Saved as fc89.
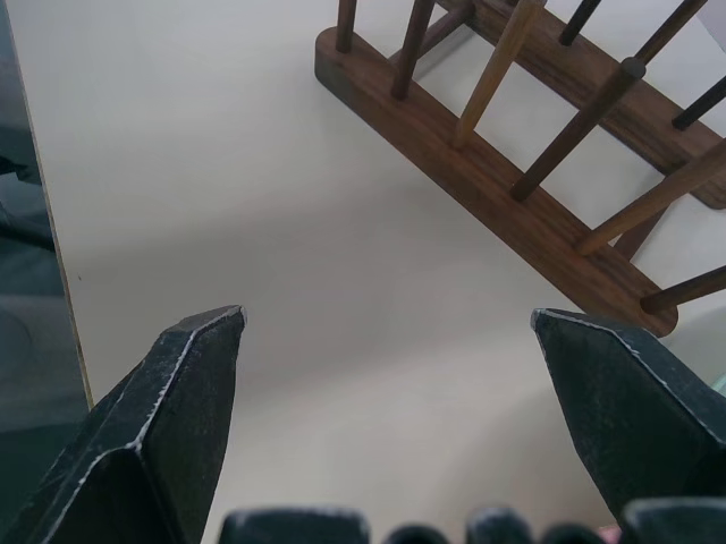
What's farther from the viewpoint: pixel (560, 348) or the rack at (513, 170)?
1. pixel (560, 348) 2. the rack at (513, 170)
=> 2
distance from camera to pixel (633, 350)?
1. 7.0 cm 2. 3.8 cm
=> 1
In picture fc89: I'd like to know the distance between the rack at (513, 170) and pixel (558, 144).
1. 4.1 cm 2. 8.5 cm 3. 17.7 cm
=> 1
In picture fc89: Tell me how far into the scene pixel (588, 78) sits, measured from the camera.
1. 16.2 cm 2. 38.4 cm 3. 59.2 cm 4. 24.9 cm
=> 4
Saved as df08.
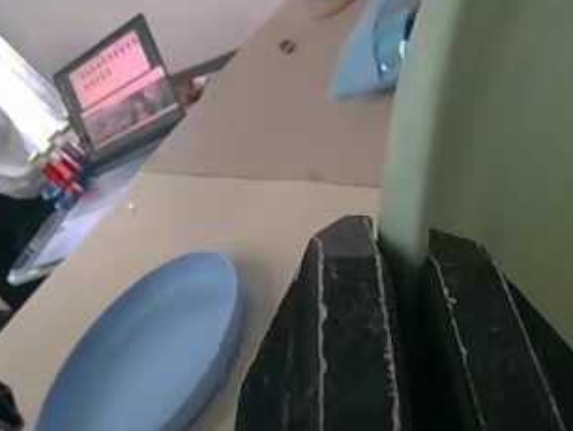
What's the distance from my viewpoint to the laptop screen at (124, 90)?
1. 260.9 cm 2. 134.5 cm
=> 2
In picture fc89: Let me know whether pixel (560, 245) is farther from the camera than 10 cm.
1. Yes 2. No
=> 1
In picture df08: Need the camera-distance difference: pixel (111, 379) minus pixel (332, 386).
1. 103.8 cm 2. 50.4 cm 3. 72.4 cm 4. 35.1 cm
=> 2
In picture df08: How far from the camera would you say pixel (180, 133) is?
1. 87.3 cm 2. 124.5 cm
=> 1
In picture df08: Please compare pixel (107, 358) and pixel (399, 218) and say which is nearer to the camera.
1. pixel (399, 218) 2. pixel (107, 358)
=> 1
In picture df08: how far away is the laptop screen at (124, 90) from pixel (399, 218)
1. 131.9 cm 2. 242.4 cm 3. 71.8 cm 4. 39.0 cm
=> 1
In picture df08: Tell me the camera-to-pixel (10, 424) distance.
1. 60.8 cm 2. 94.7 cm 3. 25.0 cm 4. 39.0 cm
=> 3
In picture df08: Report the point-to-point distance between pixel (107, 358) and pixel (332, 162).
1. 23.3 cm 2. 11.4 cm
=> 1
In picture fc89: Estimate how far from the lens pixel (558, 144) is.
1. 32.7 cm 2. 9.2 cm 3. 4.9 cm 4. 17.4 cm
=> 4
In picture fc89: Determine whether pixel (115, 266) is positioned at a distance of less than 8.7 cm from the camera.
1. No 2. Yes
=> 1
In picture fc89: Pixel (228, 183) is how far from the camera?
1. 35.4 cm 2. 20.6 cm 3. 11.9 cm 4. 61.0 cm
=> 2
